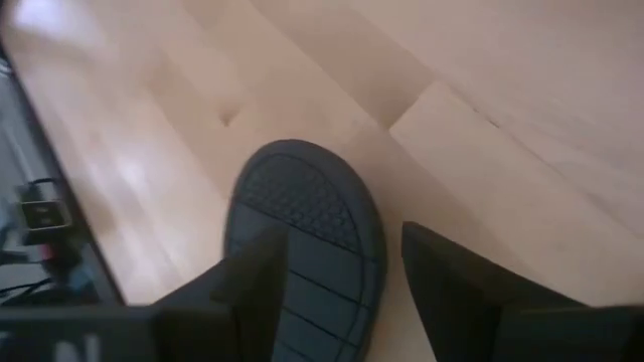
Say how far the point at [359, 222] is from the point at [601, 80].
[A] 14.5cm
[B] 59.9cm
[C] 29.4cm
Answer:
A
Give me the range from the camera to the point at [359, 222].
[A] 15.1cm
[B] 4.5cm
[C] 2.4cm
[D] 8.2cm
Answer:
A
how far away is the point at [218, 120] from the point at [269, 164]
[A] 14.7cm
[B] 31.4cm
Answer:
A
Of the point at [601, 80] and the point at [218, 120], which is a longer way from the camera?
[A] the point at [601, 80]
[B] the point at [218, 120]
Answer:
B
What's the distance from my viewpoint to the point at [269, 164]?
[A] 33.6cm
[B] 9.0cm
[C] 17.4cm
Answer:
C
